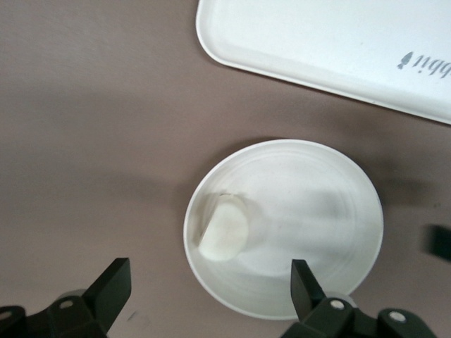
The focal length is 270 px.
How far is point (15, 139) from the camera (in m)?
0.274
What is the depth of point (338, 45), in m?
0.240
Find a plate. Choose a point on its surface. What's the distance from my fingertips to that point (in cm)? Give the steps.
Where the fingertips would meet: at (210, 275), depth ≈ 16.4 cm
Plate: at (312, 202), depth ≈ 27.9 cm
Forward = object depth − fingertip depth = 27.9 − 16.4 = 11.5 cm
Right of the fingertips ≈ 9.7 cm
Down from the fingertips ≈ -3.1 cm
Total distance = √(forward² + right² + down²) = √(11.5² + 9.7² + (-3.1)²) = 15.4 cm
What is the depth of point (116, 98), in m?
0.261
